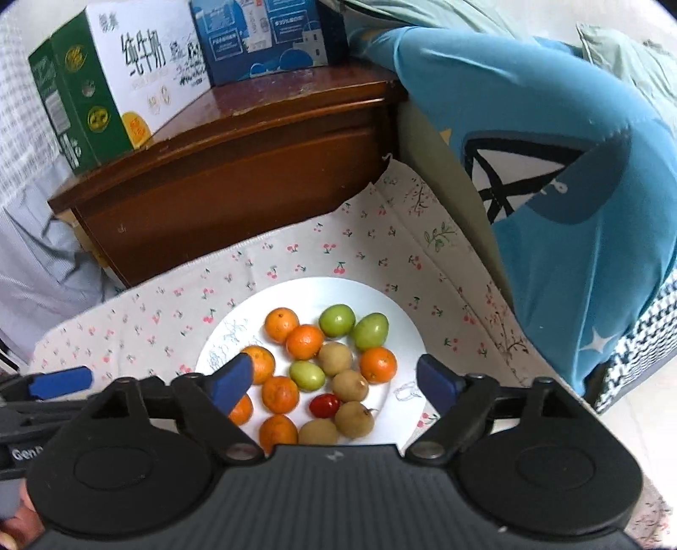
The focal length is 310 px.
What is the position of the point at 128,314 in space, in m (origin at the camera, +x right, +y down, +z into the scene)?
(-0.267, 0.039, 0.345)

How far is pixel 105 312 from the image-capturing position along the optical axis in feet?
1.164

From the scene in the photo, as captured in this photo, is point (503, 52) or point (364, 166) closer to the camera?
point (503, 52)

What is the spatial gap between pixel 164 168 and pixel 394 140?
0.285 meters

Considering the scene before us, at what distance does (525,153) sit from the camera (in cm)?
14.1

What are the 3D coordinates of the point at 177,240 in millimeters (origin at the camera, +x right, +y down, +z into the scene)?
(-223, -62, 405)

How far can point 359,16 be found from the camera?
0.308 meters

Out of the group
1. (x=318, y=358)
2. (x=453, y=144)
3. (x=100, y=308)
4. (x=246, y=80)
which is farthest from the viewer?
(x=246, y=80)

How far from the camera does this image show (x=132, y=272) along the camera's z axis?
0.431 m

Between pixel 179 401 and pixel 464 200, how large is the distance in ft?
0.790

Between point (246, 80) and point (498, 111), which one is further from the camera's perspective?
point (246, 80)

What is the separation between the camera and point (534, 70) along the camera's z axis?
114 millimetres

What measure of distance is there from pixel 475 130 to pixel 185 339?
0.332 metres

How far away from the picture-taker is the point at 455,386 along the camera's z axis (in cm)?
9.7

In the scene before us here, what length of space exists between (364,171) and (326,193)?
2.28 inches

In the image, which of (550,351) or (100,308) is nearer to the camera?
(550,351)

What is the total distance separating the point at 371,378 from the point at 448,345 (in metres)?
0.078

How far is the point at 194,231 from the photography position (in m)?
0.400

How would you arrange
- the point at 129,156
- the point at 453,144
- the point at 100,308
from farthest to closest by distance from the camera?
the point at 100,308 → the point at 129,156 → the point at 453,144

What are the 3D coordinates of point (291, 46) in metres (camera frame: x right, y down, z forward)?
(-0.070, -0.385, 0.401)

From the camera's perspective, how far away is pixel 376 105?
0.998ft

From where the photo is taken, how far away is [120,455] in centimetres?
4.6

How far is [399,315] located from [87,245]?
61.9 cm
